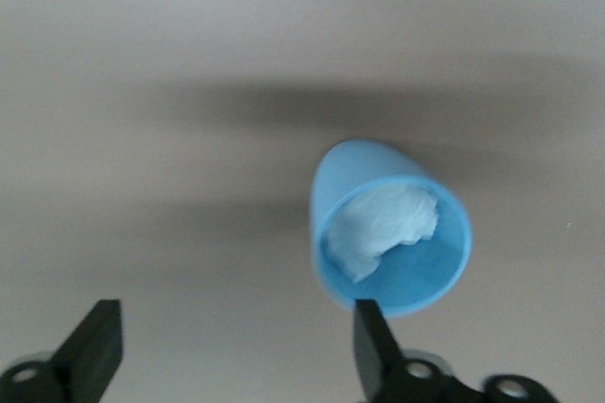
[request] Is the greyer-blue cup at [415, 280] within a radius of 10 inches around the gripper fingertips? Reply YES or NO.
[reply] YES
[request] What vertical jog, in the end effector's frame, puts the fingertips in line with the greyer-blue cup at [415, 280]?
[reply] down: 0.9 inches
